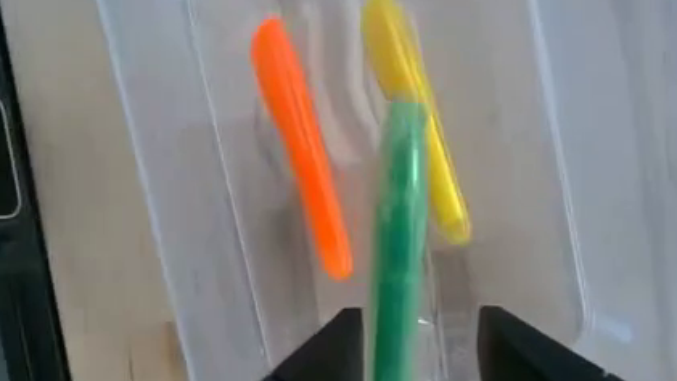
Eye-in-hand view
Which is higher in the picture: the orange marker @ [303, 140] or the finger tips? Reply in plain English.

The orange marker @ [303, 140] is higher in the picture.

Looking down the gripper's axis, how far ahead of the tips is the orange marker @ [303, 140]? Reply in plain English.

Looking down the gripper's axis, the fingertips are behind the orange marker @ [303, 140] by 7.7 cm.

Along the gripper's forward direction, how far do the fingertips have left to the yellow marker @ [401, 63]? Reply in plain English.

Counting only the direction the gripper points, the yellow marker @ [401, 63] is ahead of the jaw tips by 9.3 cm.

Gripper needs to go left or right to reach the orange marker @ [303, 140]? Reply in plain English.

With the gripper as reference, the orange marker @ [303, 140] sits to the left.

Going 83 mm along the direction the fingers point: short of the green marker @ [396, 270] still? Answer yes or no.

No

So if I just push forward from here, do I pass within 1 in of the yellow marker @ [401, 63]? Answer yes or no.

No

